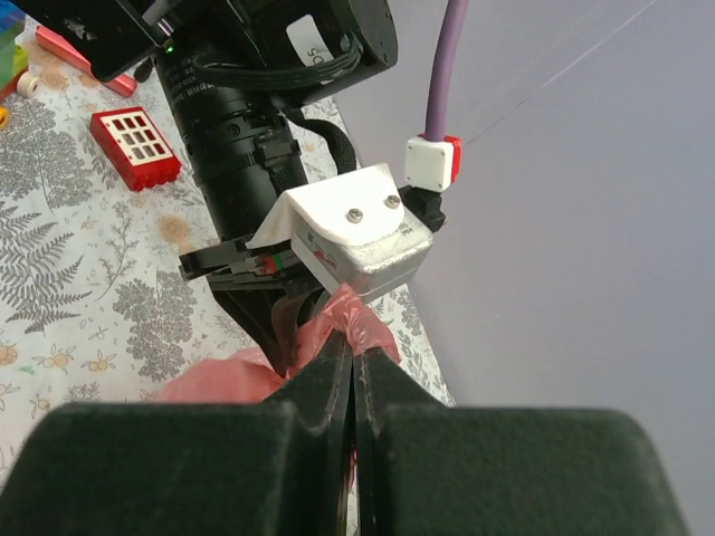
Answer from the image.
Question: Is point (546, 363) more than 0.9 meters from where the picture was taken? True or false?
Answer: false

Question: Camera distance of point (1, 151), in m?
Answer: 0.477 meters from the camera.

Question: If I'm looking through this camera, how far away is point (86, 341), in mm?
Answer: Somewhere near 446 millimeters.

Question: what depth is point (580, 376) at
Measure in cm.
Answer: It's 57.8 centimeters away.

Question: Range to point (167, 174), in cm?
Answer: Depth: 56.0 centimeters.

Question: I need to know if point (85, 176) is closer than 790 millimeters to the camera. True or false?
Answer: true

